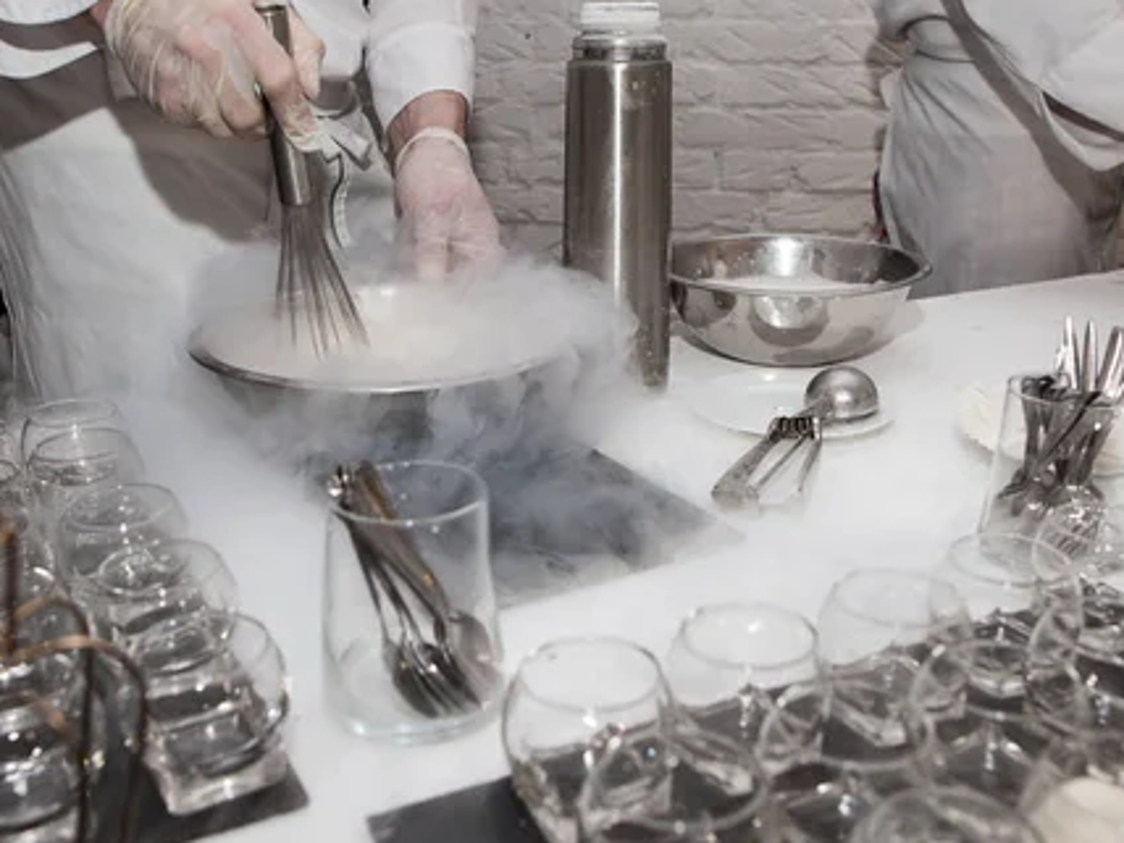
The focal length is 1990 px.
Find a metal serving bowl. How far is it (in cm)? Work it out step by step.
Location: (789, 308)
Edges: (670, 295), (907, 295)
Apparent span = 907 − 670 = 237 px
Actual span ≈ 20.5 cm
Distance from the camera = focal length × actual span / apparent span = 1990 × 20.5 / 237 = 172.1 cm
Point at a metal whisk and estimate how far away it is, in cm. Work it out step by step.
Location: (308, 237)
Edges: (269, 6), (326, 350)
Apparent span = √((326 − 269)² + (350 − 6)²) = 349 px
Actual span ≈ 26.2 cm
Distance from the camera = focal length × actual span / apparent span = 1990 × 26.2 / 349 = 149.4 cm
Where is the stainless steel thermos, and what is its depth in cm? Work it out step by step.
Location: (621, 169)
Edges: (610, 3), (647, 384)
Apparent span = √((647 − 610)² + (384 − 3)²) = 383 px
Actual span ≈ 30.8 cm
Distance from the camera = focal length × actual span / apparent span = 1990 × 30.8 / 383 = 160.0 cm
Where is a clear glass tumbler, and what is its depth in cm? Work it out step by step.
Location: (413, 607)
Edges: (408, 741), (421, 460)
Apparent span = √((421 − 408)² + (741 − 460)²) = 281 px
Actual span ≈ 16.4 cm
Distance from the camera = focal length × actual span / apparent span = 1990 × 16.4 / 281 = 116.1 cm
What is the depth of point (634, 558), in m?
1.32
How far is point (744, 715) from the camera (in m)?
1.08
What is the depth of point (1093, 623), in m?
1.16
